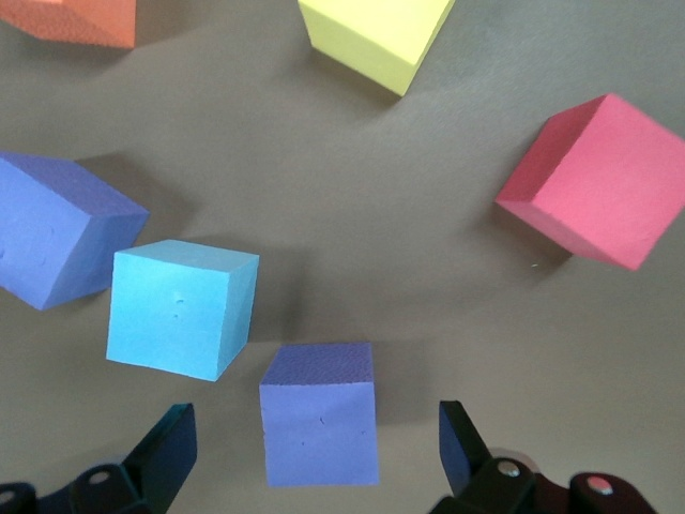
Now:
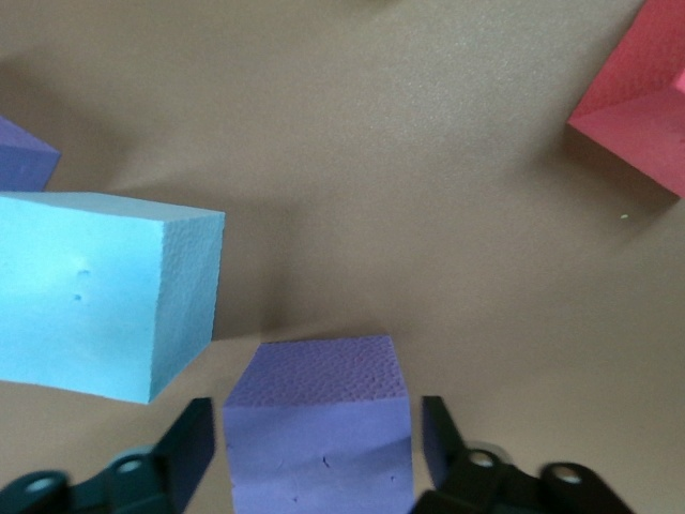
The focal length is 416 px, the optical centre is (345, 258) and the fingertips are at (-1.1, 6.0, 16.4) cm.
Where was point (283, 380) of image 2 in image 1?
[297, 370]
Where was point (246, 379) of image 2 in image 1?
[273, 368]
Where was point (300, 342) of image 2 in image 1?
[308, 345]
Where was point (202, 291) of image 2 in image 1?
[244, 310]
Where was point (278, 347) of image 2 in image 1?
[293, 348]
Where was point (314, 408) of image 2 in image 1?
[315, 387]
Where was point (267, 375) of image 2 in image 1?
[286, 366]
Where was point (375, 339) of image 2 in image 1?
[359, 345]
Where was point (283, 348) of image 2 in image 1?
[296, 349]
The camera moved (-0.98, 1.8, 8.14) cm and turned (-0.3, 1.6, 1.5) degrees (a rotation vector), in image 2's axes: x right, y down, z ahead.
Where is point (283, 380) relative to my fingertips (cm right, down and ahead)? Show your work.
Match in image 1: (297, 370)
Lens distortion: small
Without the rotation = (297, 370) rotated by (0.3, -1.6, -1.5) degrees = (288, 369)
Parallax in y = 369 - 380 = -11 px
Pixels from centre = 369 - 258 = 111 px
Depth = (focal length * move down - pixels from centre * move ahead) / parallax = (416 * 1.8 - 111 * 8.14) / (-11) = (748.8 - 903.54) / (-11) = -154.74 / (-11) = 14.1 cm
Right of the camera = (x - centre x) * depth / focal length = (283 - 345) * 14.1 / 416 = -2.1 cm
Down from the camera = (y - centre y) * depth / focal length = (380 - 258) * 14.1 / 416 = 4.1 cm
Offset = (right, down, depth) - fingertips = (-2.1, 4.1, 14.1) - (-1.1, 6.0, 16.4) = (-1.0, -1.9, -2.3) cm
If I closed now, would that point be between the fingertips? no
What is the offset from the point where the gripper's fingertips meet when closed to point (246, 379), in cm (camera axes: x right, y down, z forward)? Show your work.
Match in image 1: (273, 368)
Lens distortion: small
Without the rotation = (273, 368) rotated by (0.3, -1.6, -1.5) degrees = (264, 368)
Parallax in x = 264 - 246 = 18 px
Pixels from centre = 264 - 345 = -81 px
Depth = (focal length * move right - pixels from centre * move ahead) / parallax = (416 * (-0.98) - (-81) * 8.14) / 18 = (-407.68 - (-659.34)) / 18 = 251.66 / 18 = 14.0 cm
Right of the camera = (x - centre x) * depth / focal length = (246 - 345) * 14.0 / 416 = -3.3 cm
Down from the camera = (y - centre y) * depth / focal length = (379 - 258) * 14.0 / 416 = 4.1 cm
Offset = (right, down, depth) - fingertips = (-3.3, 4.1, 14.0) - (-1.1, 6.0, 16.4) = (-2.2, -1.9, -2.4) cm
If I closed now, would that point be between the fingertips? no
